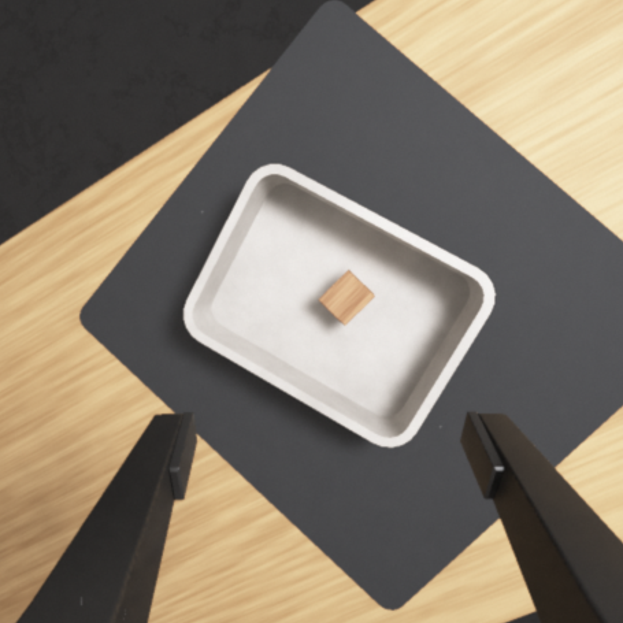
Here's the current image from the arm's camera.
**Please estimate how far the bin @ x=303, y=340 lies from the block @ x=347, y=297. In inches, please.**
3 inches.

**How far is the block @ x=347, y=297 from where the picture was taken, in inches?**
16 inches.

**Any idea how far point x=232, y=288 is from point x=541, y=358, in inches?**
11 inches.

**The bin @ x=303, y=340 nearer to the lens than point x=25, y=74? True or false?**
True.

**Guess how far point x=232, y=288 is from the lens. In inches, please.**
18 inches.

